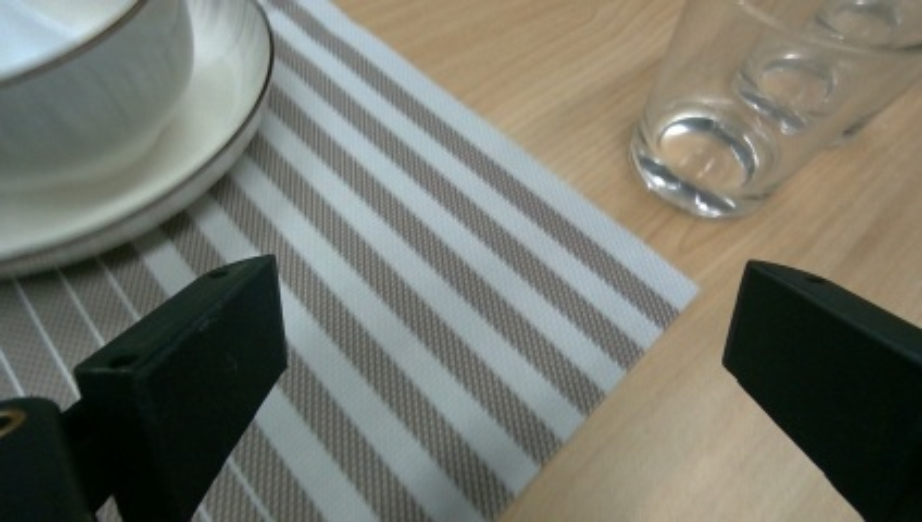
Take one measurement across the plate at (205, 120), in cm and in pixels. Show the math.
Actual span ≈ 13.3 cm
Edge pixels: (27, 272), (266, 25)
Span in pixels = √((266 − 27)² + (272 − 25)²) = 344 px
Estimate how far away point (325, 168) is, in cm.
20.4
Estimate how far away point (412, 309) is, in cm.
17.2
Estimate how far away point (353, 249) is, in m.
0.184
